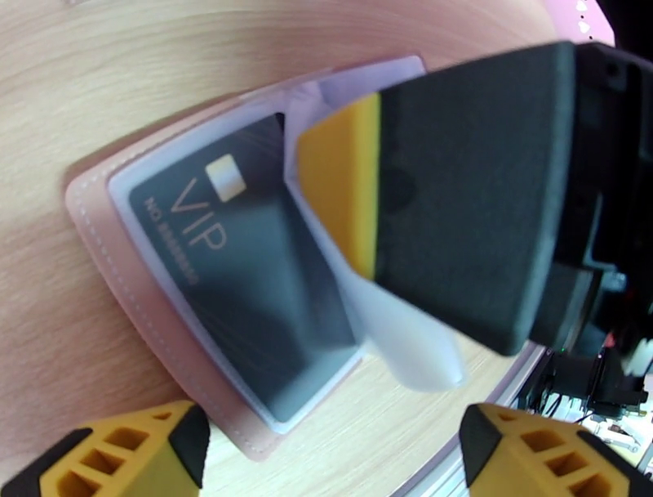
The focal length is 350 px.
farther from camera: the spot at pixel (318, 421) than the spot at pixel (136, 178)?
yes
between the spot at pixel (355, 23) and the spot at pixel (162, 55) which is further from camera
spot at pixel (355, 23)
From the camera, how far is the spot at pixel (163, 174), in centimeters? Digits only.
8.0
Work out how far the spot at pixel (84, 308) is from the camera's viewpoint. Answer in centimeters. Digits only.
7.5
Any idea how far the spot at pixel (162, 55) is from the spot at pixel (84, 308), in centimeters? Digits only.
7.6
Compute the depth of the spot at pixel (93, 322) in camera coordinates. Answer in centimeters. Digits only.
7.7
Now find how far the spot at pixel (163, 174) is from the spot at pixel (136, 178). Answer in centimeters. Digits only.
0.8
